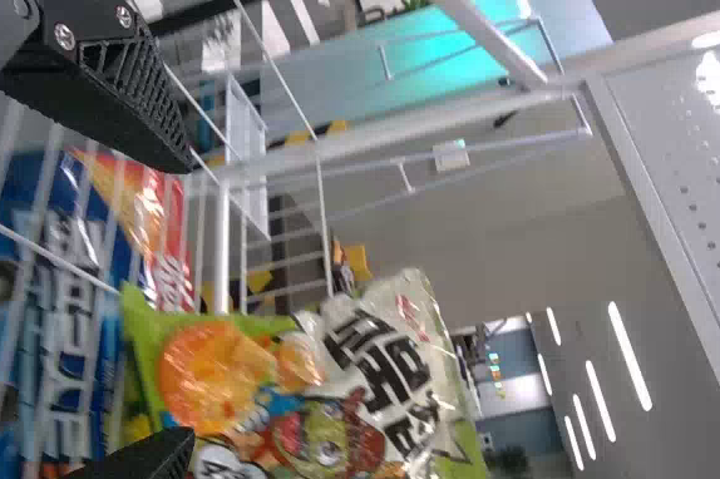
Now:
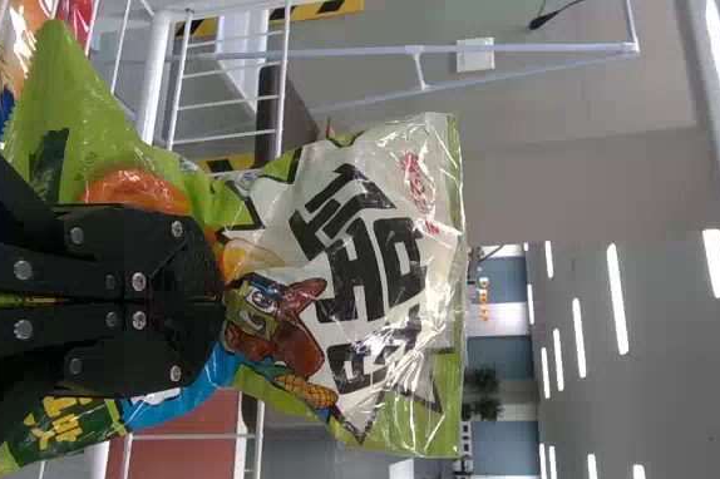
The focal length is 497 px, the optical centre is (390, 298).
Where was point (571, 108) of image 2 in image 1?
[544, 189]
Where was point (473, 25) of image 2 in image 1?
[445, 133]
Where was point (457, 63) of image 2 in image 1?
[436, 165]
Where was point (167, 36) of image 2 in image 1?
[230, 197]
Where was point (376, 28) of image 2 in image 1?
hidden
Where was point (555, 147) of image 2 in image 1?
[537, 224]
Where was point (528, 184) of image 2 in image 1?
[519, 260]
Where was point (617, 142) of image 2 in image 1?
[592, 211]
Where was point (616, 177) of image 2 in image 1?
[598, 242]
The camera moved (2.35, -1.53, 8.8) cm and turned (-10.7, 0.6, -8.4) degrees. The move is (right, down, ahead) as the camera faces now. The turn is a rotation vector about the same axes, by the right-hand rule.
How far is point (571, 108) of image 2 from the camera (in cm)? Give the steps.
Same point in image 1: (544, 189)
Lens distortion: small
Corrected for the turn = (544, 189) rotated by (10.7, -0.6, 8.4) degrees = (569, 113)
Disparity in y = 113 - 108 = 5 px, too small to triangulate
Depth ≈ 143.2 cm
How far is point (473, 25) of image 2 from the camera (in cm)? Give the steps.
Same point in image 1: (445, 133)
Lens distortion: small
Corrected for the turn = (445, 133) rotated by (10.7, -0.6, 8.4) degrees = (477, 33)
Disparity in y = 33 - 25 = 8 px, too small to triangulate
Depth ≈ 156.1 cm
